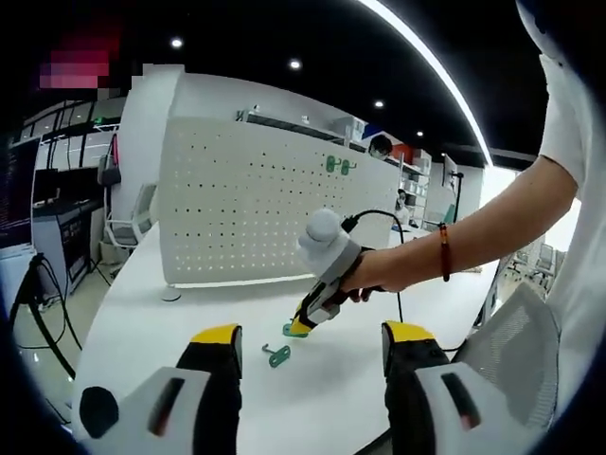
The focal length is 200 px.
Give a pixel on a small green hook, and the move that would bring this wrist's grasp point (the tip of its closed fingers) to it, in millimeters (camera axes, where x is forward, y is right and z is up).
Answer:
[276,355], offset (117, -42, -125)

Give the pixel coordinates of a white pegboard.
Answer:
[265, 204]

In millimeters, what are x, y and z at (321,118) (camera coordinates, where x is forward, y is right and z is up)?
(3106, 230, 1969)

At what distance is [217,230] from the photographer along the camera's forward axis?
40.1cm

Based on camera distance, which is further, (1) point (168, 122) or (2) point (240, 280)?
(2) point (240, 280)

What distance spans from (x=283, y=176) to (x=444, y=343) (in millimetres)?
513

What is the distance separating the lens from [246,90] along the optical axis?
2323mm

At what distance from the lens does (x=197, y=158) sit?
339 millimetres

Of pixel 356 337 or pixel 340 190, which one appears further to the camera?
pixel 340 190

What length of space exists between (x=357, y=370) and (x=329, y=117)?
3.724m

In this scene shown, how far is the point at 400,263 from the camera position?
21.2 cm

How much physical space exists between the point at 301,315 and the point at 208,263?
25.2cm

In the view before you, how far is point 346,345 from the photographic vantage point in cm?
30.3

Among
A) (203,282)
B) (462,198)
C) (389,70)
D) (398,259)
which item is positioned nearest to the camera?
(398,259)

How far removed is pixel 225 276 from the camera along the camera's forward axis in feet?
1.429

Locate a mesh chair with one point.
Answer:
[516,331]

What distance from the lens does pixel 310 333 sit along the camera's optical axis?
32.9cm

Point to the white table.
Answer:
(141, 313)

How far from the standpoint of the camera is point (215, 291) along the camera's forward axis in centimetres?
40.5

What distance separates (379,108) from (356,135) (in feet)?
3.548

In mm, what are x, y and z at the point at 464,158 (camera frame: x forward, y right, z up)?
(3923, 4225, 1971)
